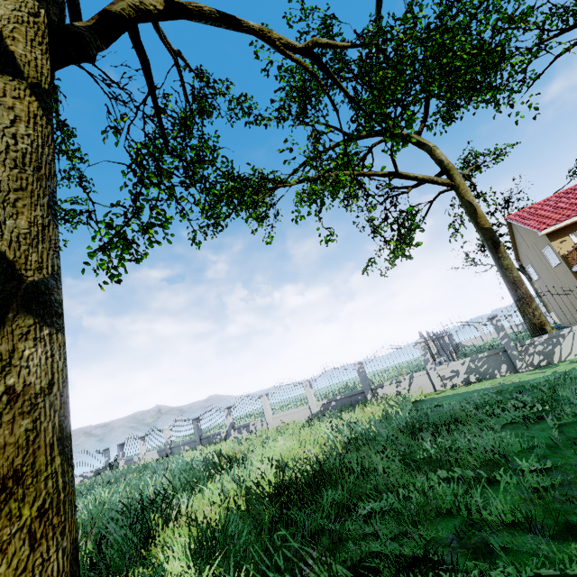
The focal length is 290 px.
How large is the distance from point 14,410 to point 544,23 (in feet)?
73.2

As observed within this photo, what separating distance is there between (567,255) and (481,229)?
523 cm

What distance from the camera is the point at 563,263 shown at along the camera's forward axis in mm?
19062

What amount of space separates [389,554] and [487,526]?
3.65 ft

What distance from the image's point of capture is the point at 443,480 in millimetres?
4590

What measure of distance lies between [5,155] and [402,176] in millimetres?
22990

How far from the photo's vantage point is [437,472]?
4.80 meters

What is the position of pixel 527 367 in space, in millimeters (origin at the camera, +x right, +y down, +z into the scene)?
(9956, 3281, 12000)

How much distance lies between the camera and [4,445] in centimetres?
231

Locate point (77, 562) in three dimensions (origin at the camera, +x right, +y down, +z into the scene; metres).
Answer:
(-1.87, 2.42, 2.56)

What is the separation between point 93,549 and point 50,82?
8.45 m

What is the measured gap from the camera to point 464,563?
2.73m

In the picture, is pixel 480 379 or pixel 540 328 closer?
pixel 480 379

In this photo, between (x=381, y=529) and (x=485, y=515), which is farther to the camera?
(x=381, y=529)

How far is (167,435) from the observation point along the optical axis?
21750 millimetres

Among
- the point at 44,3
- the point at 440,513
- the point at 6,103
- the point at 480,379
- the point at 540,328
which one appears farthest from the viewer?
the point at 540,328

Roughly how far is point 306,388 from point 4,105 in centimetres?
1562

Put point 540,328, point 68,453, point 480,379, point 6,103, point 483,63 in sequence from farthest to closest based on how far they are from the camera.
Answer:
1. point 540,328
2. point 480,379
3. point 483,63
4. point 6,103
5. point 68,453

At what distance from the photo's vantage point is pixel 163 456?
71.6 ft

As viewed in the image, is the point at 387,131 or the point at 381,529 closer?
the point at 381,529

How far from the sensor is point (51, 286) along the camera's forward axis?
9.95 feet

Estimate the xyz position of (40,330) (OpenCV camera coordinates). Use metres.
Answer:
(-2.38, 0.40, 2.77)

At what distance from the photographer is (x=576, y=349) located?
35.3ft
